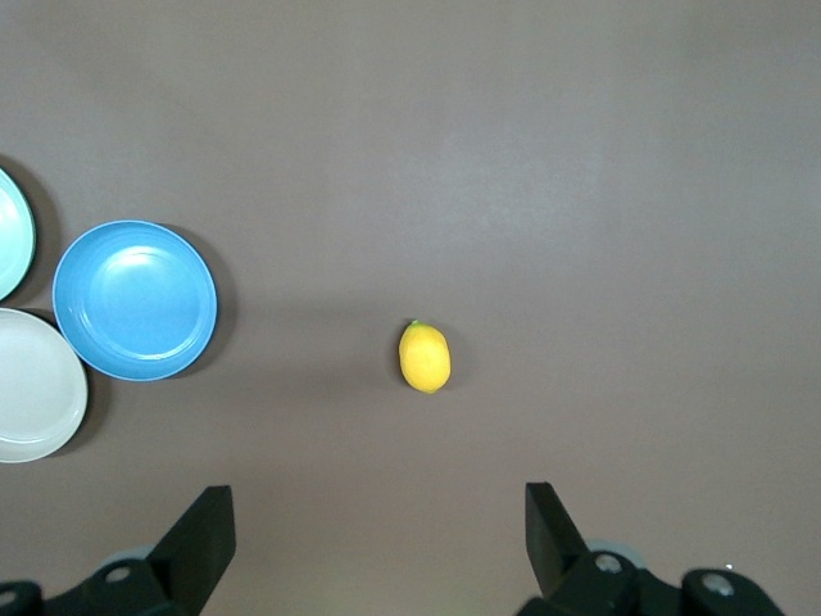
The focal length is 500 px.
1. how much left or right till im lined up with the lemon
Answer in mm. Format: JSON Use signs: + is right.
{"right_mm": 26}
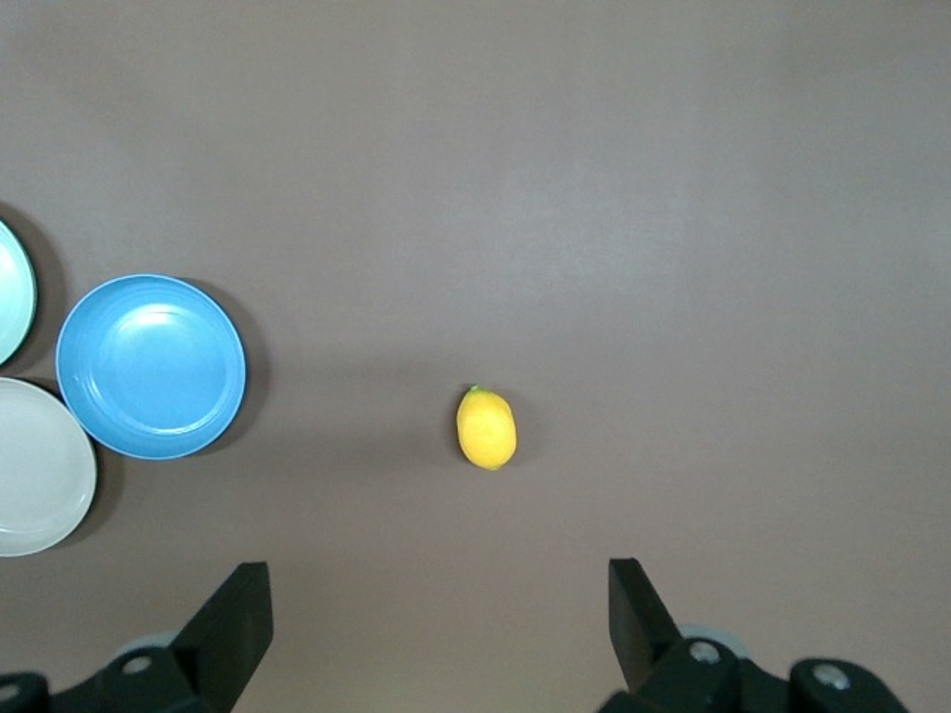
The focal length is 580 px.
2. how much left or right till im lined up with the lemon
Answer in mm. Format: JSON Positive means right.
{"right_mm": 19}
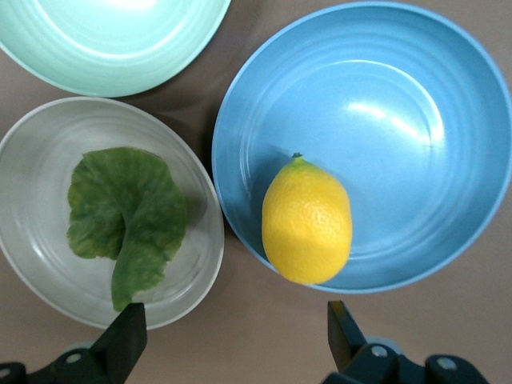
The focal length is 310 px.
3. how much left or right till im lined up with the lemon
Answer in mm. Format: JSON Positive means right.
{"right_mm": 41}
